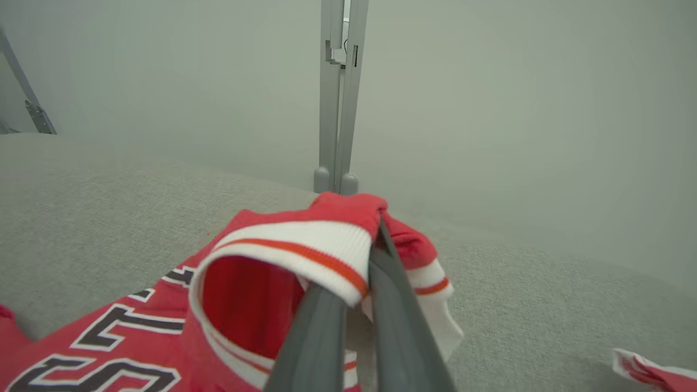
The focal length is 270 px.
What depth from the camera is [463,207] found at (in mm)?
584

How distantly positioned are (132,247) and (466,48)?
1.680 ft

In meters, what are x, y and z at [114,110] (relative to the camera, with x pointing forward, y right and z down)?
(0.730, -0.657, -0.240)

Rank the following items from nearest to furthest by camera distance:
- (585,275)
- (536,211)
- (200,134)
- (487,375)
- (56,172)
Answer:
(487,375) < (585,275) < (56,172) < (536,211) < (200,134)

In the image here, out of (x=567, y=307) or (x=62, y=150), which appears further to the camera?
(x=62, y=150)

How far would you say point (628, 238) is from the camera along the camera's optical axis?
0.514 metres

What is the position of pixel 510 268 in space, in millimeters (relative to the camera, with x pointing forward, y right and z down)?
(268, 164, 74)

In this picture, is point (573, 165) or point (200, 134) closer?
point (573, 165)

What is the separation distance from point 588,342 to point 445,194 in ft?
1.283

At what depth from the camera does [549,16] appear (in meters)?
0.373

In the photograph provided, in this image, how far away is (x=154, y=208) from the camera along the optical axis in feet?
0.916

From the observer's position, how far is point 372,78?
494mm

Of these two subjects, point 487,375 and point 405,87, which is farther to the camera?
point 405,87

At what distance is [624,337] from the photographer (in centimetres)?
21.4

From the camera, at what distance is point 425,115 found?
19.75 inches

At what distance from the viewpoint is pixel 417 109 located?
50.1 cm

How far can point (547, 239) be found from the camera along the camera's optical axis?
0.569 m

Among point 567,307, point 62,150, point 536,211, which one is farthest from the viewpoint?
point 536,211

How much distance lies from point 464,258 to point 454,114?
0.311 meters

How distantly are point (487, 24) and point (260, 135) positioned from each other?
0.496m

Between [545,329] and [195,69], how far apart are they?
29.02 inches

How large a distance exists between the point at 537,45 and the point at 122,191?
59.6cm

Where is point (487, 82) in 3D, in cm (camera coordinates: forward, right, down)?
(44.3, 23.2, -18.9)
